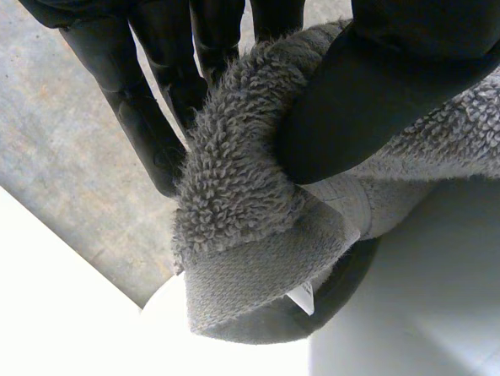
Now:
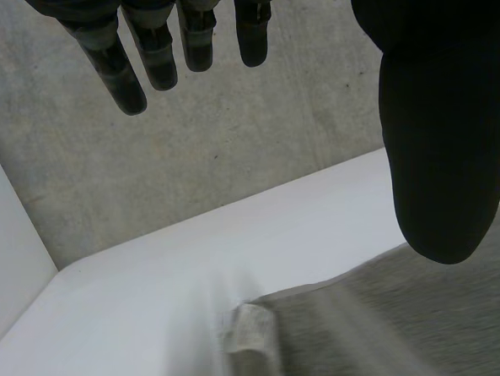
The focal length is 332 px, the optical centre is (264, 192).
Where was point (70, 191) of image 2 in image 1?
[123, 236]
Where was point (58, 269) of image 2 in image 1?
[141, 307]
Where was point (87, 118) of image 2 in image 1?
[111, 168]
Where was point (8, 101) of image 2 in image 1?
[42, 180]
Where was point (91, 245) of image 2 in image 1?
[159, 276]
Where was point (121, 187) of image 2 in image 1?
[165, 216]
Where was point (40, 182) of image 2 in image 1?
[95, 239]
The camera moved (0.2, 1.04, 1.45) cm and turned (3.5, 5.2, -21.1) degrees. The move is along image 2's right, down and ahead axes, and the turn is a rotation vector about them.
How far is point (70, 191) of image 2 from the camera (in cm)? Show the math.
Same point in image 1: (123, 236)
Lens distortion: small
With the camera's turn undone = (123, 236) rotated by (-3.5, -5.2, 21.1) degrees = (75, 196)
Parallax in x = 75 - 70 = 5 px, too small to triangulate
Depth ≈ 61.7 cm
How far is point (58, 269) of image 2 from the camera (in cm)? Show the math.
Same point in image 1: (141, 307)
Lens distortion: small
With the camera's turn undone = (141, 307) rotated by (-3.5, -5.2, 21.1) degrees = (63, 274)
Parallax in x = 63 - 58 = 5 px, too small to triangulate
Depth ≈ 62.6 cm
